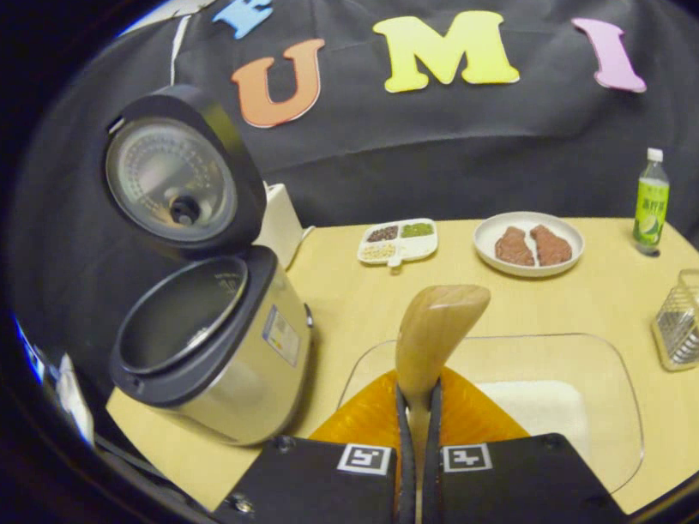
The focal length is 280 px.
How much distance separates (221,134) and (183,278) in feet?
0.74

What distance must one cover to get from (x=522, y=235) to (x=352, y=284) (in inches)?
13.15

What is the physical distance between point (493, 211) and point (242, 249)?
613 mm

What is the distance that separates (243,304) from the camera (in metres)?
0.23

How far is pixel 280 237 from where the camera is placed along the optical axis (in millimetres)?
558

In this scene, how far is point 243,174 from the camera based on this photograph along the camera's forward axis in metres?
0.25

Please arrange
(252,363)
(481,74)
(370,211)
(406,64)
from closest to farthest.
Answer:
1. (252,363)
2. (481,74)
3. (406,64)
4. (370,211)

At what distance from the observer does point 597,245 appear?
0.35 m

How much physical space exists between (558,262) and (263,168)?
805 millimetres

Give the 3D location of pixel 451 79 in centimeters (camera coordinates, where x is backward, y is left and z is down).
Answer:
(-50.4, -21.6, -51.8)

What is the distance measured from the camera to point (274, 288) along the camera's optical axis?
0.26m

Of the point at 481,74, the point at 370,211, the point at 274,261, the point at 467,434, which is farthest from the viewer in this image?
the point at 370,211

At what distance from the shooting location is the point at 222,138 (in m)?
0.21

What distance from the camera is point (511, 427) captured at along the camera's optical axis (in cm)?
6.9

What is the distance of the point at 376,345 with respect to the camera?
1.140 feet

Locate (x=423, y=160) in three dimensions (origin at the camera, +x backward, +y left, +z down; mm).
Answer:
(-643, -178, -296)

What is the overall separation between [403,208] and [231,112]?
2.114 ft

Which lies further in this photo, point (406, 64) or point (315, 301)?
point (406, 64)

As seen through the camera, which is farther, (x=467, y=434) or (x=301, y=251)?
(x=301, y=251)

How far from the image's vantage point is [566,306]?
280 millimetres

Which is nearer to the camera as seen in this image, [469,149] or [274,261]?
[274,261]

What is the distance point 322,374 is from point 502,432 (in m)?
0.29

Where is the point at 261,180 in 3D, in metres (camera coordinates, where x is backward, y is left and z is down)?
(-0.281, 0.101, -0.099)
